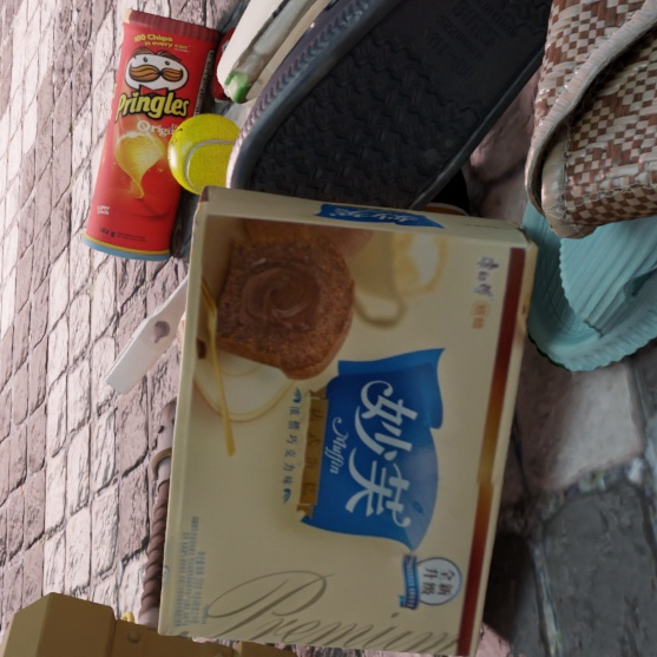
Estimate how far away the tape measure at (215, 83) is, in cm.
91.7
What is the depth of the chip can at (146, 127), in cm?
97.8
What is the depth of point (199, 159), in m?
0.838
